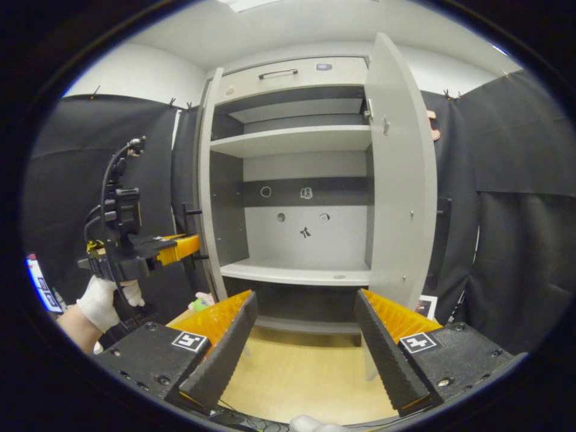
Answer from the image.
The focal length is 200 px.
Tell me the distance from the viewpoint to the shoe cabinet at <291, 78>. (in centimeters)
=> 42 cm
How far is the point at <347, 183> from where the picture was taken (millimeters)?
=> 725 mm
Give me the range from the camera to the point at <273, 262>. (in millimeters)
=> 799 mm
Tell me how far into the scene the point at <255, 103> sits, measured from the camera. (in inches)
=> 21 in
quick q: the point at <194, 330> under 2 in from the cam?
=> no
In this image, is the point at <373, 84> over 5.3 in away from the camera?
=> yes
